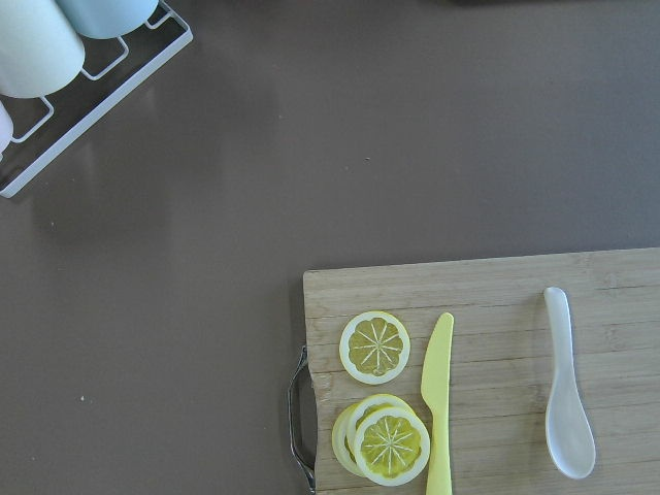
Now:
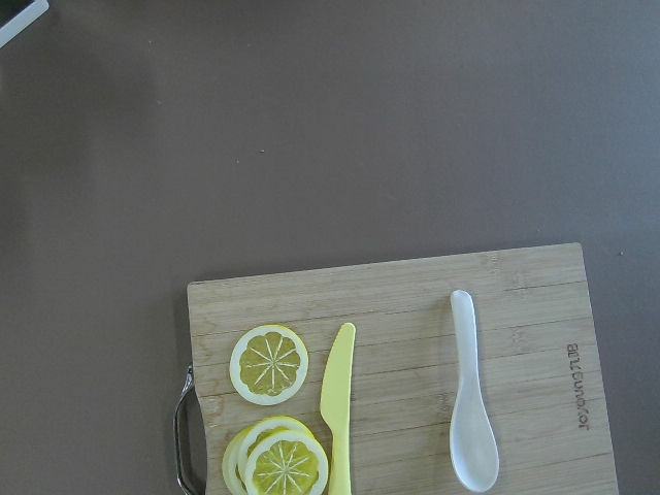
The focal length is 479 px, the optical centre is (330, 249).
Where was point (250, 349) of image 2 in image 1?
[357, 332]
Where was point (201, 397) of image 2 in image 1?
[314, 373]
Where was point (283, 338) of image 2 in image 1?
[387, 324]
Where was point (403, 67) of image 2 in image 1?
[496, 85]
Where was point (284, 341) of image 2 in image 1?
[388, 327]
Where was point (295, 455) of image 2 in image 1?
[399, 430]
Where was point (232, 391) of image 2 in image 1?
[341, 369]
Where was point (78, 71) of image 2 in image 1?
[214, 91]
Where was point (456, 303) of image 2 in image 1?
[550, 299]
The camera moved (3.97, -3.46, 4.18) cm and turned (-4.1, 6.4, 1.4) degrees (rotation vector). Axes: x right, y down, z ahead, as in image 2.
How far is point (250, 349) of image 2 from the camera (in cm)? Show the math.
Same point in image 1: (357, 332)
Lens distortion: small
Without the rotation = (357, 332) rotated by (4.1, -6.4, -1.4) degrees = (305, 297)
Disparity in x = 305 − 250 = 55 px
Pixels from centre = 305 − 330 = -25 px
Depth = (focal length × move right − pixels from centre × move ahead) / disparity = (479 × 3.97 − (-25) × 4.18) / 55 = (1901.63 − (-104.5)) / 55 = 2006.13 / 55 = 36.5 cm
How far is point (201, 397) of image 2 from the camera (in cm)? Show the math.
Same point in image 1: (314, 373)
Lens distortion: small
Without the rotation = (314, 373) rotated by (4.1, -6.4, -1.4) degrees = (263, 339)
Disparity in x = 263 − 201 = 62 px
Pixels from centre = 263 − 330 = -67 px
Depth = (focal length × move right − pixels from centre × move ahead) / disparity = (479 × 3.97 − (-67) × 4.18) / 62 = (1901.63 − (-280.06)) / 62 = 2181.69 / 62 = 35.2 cm
